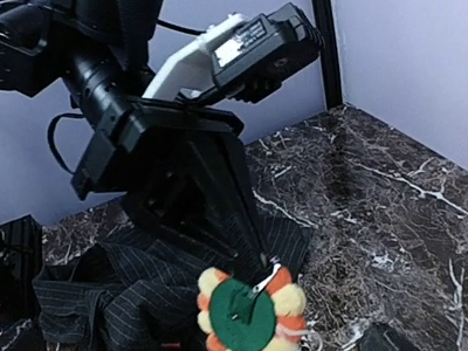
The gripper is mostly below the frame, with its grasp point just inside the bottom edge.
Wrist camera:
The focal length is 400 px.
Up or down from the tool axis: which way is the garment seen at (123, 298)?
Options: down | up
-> down
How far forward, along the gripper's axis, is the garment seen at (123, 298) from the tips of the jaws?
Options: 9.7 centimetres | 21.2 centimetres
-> 21.2 centimetres
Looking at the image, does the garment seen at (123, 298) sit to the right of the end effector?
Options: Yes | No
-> No
